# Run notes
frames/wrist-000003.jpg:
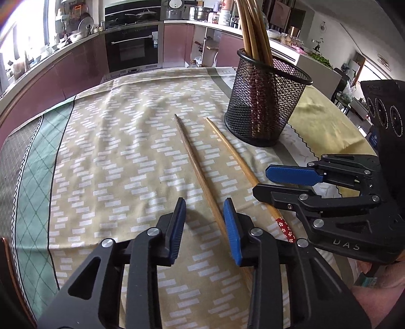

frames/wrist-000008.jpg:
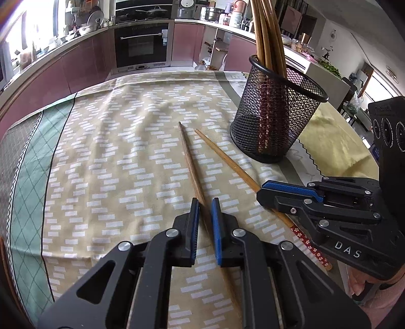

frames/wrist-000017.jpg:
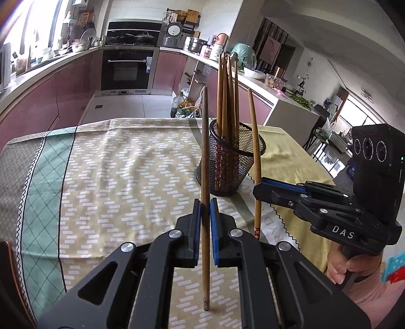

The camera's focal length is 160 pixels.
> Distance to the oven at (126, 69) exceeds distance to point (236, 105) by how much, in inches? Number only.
59.5
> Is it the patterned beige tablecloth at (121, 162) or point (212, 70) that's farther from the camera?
point (212, 70)
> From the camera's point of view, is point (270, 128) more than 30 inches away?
nope
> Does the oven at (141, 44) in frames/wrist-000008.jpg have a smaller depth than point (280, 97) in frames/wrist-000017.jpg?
nope
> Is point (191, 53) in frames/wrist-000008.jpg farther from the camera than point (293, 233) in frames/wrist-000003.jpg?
yep
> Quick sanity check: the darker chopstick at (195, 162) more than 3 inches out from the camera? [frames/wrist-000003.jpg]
yep
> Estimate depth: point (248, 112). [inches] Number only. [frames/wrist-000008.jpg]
5.9
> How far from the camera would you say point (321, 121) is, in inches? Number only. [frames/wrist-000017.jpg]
72.1
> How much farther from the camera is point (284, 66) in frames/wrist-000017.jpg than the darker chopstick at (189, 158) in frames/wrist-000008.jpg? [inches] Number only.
126.5
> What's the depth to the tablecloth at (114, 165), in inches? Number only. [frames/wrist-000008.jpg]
5.5
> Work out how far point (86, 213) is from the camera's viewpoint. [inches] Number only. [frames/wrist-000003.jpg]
4.2
